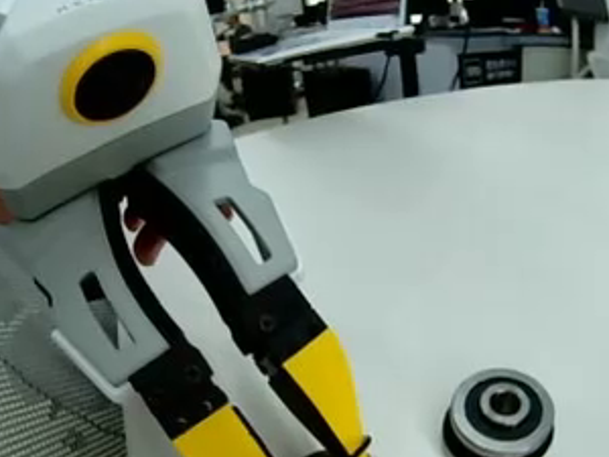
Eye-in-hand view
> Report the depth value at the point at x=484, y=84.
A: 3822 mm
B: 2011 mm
B
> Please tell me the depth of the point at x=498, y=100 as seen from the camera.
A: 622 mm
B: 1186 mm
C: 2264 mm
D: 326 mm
A
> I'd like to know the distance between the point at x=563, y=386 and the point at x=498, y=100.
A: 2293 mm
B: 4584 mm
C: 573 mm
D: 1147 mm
C
